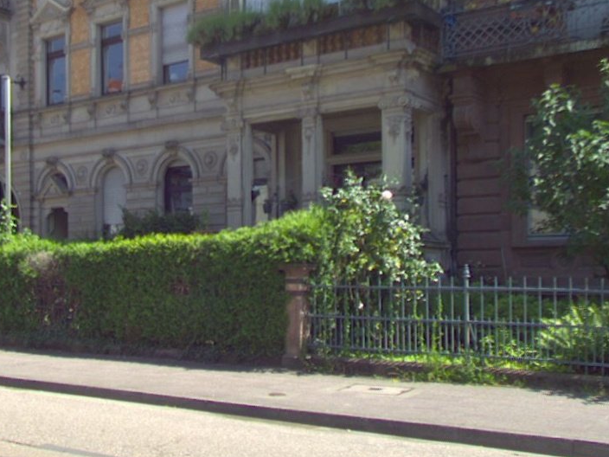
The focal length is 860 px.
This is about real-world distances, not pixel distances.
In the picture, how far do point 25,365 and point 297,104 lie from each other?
7628 millimetres

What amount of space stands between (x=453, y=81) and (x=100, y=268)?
792 centimetres

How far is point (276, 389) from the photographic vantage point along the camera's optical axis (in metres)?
10.3

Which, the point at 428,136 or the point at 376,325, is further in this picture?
the point at 428,136

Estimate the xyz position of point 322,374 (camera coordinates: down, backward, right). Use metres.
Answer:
(1.85, -11.43, 0.20)

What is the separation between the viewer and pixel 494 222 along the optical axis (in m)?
17.3

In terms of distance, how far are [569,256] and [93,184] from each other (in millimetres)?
12011

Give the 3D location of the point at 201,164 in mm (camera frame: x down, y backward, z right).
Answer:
(-1514, -20995, -2518)

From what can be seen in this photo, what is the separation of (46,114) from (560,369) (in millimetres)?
17408

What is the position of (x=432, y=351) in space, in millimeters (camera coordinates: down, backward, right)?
(1560, -11684, 1615)

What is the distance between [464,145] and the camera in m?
17.6

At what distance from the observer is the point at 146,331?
13.9 m

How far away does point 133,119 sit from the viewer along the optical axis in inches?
861

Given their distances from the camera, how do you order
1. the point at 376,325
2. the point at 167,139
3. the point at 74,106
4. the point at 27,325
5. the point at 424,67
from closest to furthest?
the point at 376,325 → the point at 27,325 → the point at 424,67 → the point at 167,139 → the point at 74,106

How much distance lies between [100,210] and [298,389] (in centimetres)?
1380

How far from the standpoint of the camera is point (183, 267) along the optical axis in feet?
44.1

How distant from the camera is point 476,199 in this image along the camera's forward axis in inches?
687

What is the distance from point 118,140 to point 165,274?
953 cm

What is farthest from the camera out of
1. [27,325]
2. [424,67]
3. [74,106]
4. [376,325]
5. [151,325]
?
[74,106]

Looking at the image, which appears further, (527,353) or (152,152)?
(152,152)

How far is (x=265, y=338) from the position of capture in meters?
12.7

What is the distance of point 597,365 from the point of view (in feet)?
35.5

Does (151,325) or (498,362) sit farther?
(151,325)
